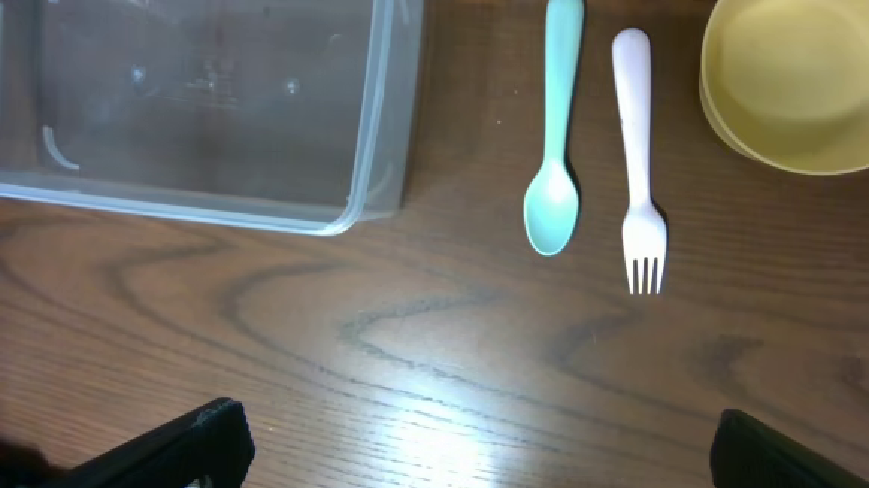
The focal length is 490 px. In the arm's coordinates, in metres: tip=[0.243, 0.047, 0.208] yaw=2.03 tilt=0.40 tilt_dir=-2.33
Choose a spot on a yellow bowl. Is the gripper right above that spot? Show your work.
Yellow bowl: pixel (827, 72)
Spot straight below the gripper: (524, 304)
Error right in the image ≈ 0.171 m
Error up in the image ≈ 0.139 m
Image right, in the arm's axes = (cos(yaw), sin(yaw)) = (cos(2.03), sin(2.03)) = (-0.443, 0.896)
Image up, in the arm's axes = (-sin(yaw), cos(yaw)) = (-0.896, -0.443)
Move = error right * image right + error up * image up = 0.171 * (-0.443, 0.896) + 0.139 * (-0.896, -0.443) = (-0.200, 0.092) m
Target = tip + move = (0.243, 0.047) + (-0.200, 0.092) = (0.043, 0.139) m
Distance to move = sqrt((-0.200)^2 + 0.092^2) = 0.220 m
Lined up (within 0.02 m)? 0.220 >= 0.02, so no
